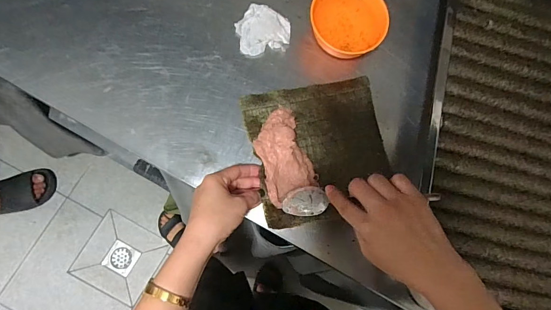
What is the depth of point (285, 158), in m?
0.441
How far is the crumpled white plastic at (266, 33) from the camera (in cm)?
49.3
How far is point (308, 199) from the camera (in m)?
0.412
